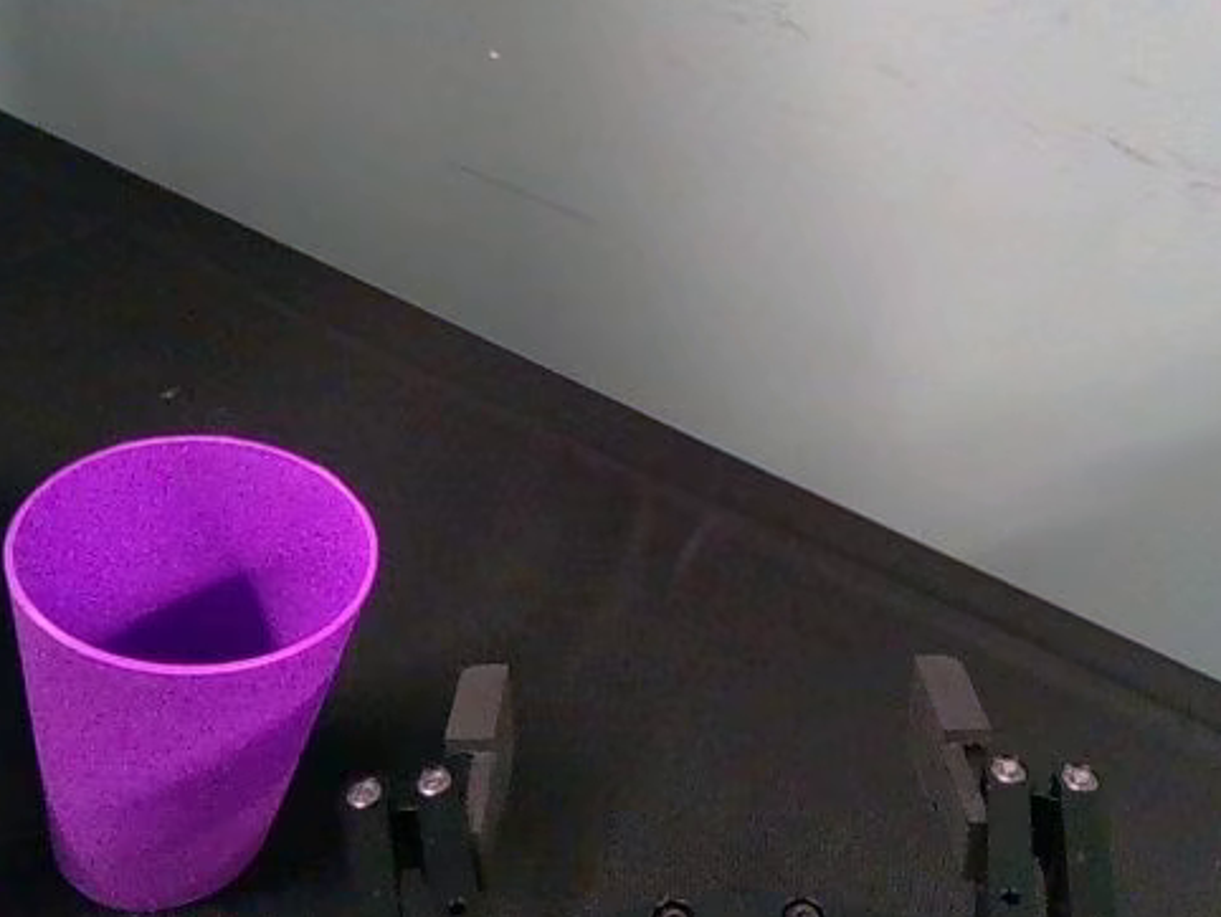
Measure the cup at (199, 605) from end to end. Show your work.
True size ≈ 9.6 cm
Edge pixels: (171, 440), (244, 867)
Apparent size = sqrt((244 - 171)^2 + (867 - 440)^2) = 433 px
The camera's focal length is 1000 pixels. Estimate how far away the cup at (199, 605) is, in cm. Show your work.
Depth = focal length * true size / apparent size = 1000 * 9.6 / 433 = 22.2 cm
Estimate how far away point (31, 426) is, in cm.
33.1
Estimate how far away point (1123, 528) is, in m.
0.70
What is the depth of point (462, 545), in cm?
34.0
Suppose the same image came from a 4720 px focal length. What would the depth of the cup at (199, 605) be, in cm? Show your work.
Depth = focal length * true size / apparent size = 4720 * 9.6 / 433 = 104.6 cm
